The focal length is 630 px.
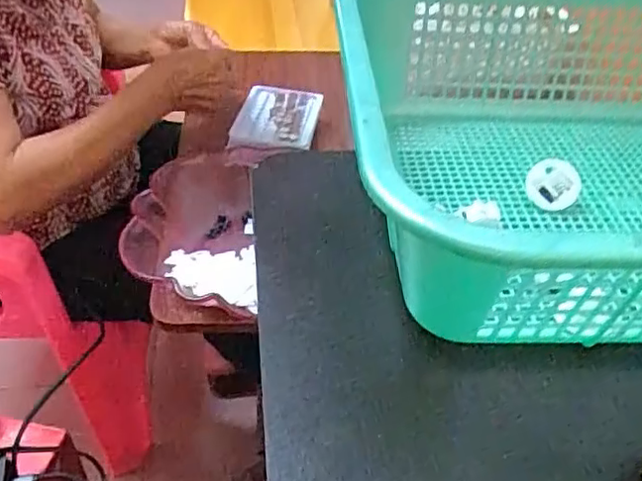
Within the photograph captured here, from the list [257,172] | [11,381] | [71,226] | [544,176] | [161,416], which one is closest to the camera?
[544,176]

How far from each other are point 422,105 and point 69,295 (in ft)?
1.95

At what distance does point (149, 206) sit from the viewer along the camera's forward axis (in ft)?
2.21

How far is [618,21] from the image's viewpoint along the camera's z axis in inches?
18.14

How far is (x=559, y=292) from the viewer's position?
29.1 centimetres

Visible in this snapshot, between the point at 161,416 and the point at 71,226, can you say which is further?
the point at 161,416

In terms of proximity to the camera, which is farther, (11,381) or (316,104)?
(11,381)

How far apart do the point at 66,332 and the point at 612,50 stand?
2.577ft

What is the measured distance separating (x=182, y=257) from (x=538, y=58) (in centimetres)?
39.2

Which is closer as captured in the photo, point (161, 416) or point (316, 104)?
point (316, 104)

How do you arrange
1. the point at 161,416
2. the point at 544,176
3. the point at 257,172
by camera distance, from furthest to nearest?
the point at 161,416
the point at 257,172
the point at 544,176

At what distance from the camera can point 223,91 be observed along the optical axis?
77.6 centimetres

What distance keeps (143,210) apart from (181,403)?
67.4 cm

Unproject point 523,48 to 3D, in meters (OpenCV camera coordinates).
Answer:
(0.152, -0.144, 0.475)

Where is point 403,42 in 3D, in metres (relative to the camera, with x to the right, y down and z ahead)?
(0.060, -0.144, 0.457)

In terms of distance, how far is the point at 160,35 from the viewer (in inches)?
34.62

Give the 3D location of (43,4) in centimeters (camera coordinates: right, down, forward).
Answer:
(-34.8, -29.5, 79.0)

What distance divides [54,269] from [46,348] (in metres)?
0.16

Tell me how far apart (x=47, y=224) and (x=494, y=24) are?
59.6 centimetres

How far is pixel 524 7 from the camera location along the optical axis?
456mm

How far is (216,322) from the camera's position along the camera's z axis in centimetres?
62.1

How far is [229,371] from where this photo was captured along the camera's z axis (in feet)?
3.92

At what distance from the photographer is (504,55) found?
478 millimetres
